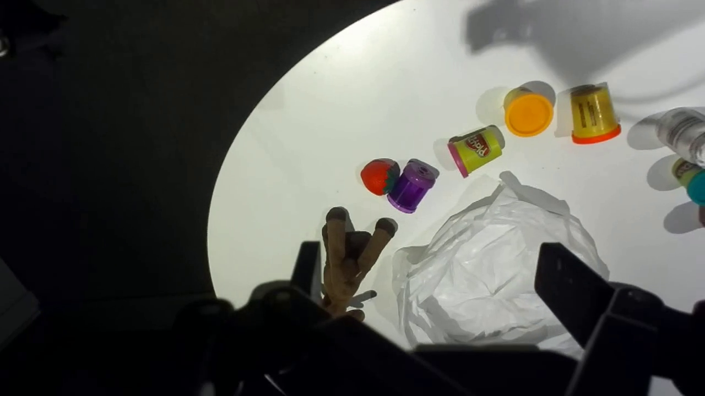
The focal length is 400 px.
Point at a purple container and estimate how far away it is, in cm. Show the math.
Pixel: (415, 183)
Endpoints: (398, 209), (426, 163)
Span in pixels = sqrt((426 - 398)^2 + (209 - 163)^2) = 54 px
Actual span ≈ 7.4 cm
Depth = focal length * actual span / span in pixels = 400 * 7.4 / 54 = 54.8 cm
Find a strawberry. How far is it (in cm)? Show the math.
Pixel: (380, 171)
Endpoints: (365, 165), (394, 184)
Span in pixels = sqrt((394 - 365)^2 + (184 - 165)^2) = 35 px
Actual span ≈ 4.8 cm
Depth = focal length * actual span / span in pixels = 400 * 4.8 / 35 = 54.9 cm
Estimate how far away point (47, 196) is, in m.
1.72
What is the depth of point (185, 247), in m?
1.75
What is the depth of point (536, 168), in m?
0.54
